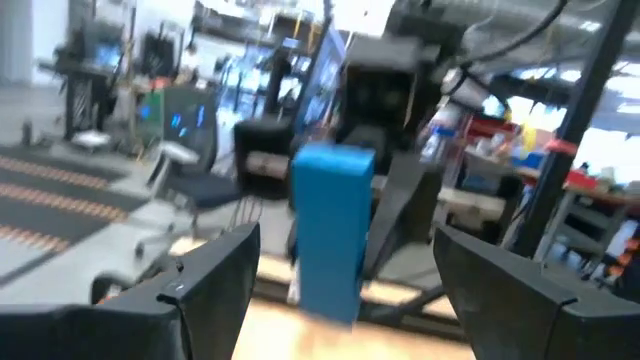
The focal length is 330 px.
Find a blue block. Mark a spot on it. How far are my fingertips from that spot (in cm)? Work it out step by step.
Where the fingertips would meet: pixel (352, 239), depth: about 11.0 cm
Blue block: pixel (332, 168), depth: about 12.3 cm
Forward = object depth - fingertip depth = 12.3 - 11.0 = 1.3 cm
Right of the fingertips: about -0.6 cm
Down from the fingertips: about -2.4 cm
Total distance = sqrt(forward^2 + right^2 + down^2) = sqrt(1.3^2 + (-0.6)^2 + (-2.4)^2) = 2.8 cm
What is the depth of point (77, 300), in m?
1.637
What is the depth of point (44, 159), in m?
3.205
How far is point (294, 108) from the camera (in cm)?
117.4
